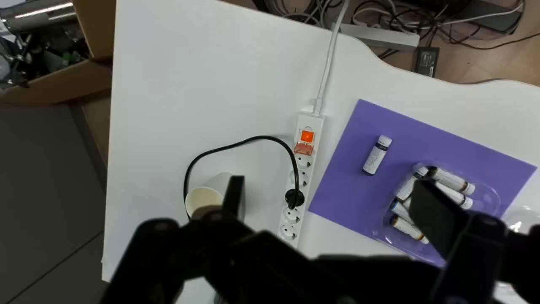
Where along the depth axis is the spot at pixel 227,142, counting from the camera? The spot at pixel 227,142 sits 26.0 inches from the camera.
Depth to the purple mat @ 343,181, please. Seen from the camera, the purple mat @ 343,181 lies at a depth of 24.7 inches.
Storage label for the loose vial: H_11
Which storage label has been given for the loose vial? H_11
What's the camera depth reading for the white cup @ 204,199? From the viewpoint of this photo, the white cup @ 204,199 is 23.4 inches away.
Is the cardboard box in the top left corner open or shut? Open
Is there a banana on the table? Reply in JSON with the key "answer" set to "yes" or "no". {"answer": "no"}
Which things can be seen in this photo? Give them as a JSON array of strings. ["white table", "power strip", "black cable", "white cup", "purple mat", "small vials", "clear plastic container", "cardboard box", "black gripper"]
